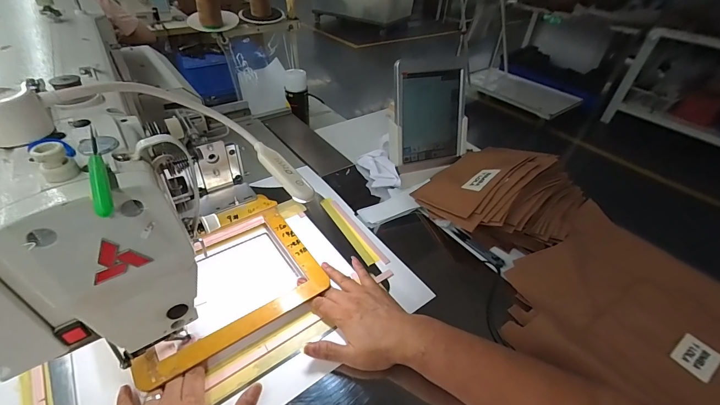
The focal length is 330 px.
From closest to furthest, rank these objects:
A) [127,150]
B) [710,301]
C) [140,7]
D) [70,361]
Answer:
[127,150], [70,361], [710,301], [140,7]

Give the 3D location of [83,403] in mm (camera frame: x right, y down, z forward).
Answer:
(-290, 211, 344)

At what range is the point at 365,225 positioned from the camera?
56.8 centimetres

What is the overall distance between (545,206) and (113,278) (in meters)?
0.57

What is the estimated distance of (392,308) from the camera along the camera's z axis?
411 mm

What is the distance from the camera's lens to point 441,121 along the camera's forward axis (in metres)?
0.65

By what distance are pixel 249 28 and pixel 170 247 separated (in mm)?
813

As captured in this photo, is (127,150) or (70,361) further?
(70,361)

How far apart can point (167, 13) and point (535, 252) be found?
2116 mm

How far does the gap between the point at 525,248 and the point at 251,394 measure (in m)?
0.46

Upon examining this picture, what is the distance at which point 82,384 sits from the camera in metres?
0.36

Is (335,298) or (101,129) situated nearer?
(101,129)

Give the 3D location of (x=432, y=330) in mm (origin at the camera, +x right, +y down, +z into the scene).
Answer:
(84, 148, 378)

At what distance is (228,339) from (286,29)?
0.87 meters

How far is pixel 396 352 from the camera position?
0.37 metres

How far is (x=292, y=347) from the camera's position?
0.41 m

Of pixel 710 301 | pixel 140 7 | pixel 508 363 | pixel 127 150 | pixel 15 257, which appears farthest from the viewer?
pixel 140 7

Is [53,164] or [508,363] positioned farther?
[508,363]

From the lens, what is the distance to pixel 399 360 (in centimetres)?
36.9

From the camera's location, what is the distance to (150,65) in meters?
0.80

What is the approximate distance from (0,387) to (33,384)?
3.4 centimetres

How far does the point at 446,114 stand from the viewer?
64.5 centimetres

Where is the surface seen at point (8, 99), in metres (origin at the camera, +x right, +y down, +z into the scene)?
(-0.252, -0.074, 0.235)
